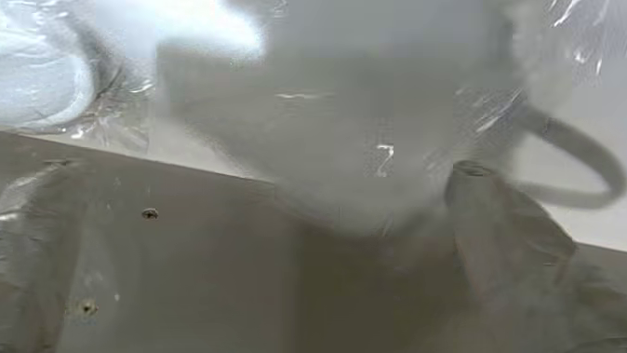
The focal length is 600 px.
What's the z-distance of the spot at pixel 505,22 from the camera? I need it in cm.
About 22.9 cm.
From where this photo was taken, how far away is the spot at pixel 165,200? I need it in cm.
About 27.7 cm.
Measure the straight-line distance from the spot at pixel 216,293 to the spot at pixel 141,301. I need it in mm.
About 30 mm.
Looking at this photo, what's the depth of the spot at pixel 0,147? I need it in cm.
About 29.1 cm.
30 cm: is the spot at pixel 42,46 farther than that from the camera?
No.
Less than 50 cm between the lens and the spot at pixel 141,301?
Yes.
